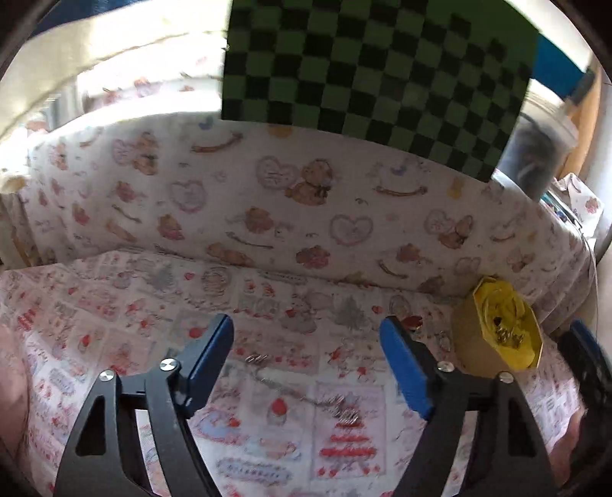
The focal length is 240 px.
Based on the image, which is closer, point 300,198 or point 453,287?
point 300,198

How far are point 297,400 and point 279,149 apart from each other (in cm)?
16.5

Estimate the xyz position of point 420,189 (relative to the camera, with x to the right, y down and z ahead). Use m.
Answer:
(0.083, -0.047, 0.150)

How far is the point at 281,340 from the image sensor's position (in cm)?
16.9

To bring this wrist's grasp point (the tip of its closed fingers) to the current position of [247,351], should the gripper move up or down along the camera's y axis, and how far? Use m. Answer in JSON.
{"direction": "down", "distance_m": 0.034}

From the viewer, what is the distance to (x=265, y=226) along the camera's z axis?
0.181 meters

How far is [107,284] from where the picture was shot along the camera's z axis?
0.562ft

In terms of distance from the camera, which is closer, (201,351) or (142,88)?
(201,351)

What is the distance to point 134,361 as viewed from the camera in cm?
12.7

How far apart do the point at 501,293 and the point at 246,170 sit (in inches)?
11.38

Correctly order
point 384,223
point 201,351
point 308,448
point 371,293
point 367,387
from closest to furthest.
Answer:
point 201,351, point 308,448, point 367,387, point 384,223, point 371,293

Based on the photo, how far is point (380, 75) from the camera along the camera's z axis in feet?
0.275

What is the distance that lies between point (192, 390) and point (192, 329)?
4.30 inches

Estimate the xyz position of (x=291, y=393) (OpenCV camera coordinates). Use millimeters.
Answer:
(-9, 94, 140)

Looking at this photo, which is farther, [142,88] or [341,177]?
[142,88]

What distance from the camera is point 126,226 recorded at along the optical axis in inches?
7.36

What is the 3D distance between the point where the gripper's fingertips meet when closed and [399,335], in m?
0.058

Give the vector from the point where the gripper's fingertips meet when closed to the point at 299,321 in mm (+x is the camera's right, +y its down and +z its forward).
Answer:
(-4, 19, 54)

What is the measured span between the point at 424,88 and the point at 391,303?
18.5 cm

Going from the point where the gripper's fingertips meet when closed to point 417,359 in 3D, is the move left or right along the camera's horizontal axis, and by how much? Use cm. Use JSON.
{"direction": "right", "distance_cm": 4.3}

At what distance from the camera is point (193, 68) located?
0.564ft

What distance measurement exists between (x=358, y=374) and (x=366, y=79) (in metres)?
0.189

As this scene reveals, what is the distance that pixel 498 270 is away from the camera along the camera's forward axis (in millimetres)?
200

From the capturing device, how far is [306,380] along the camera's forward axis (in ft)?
0.489

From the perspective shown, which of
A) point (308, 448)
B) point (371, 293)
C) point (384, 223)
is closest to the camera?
point (308, 448)

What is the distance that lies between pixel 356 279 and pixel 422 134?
149 mm

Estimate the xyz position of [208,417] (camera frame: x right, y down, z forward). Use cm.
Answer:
(-6.1, 10.3, 11.4)
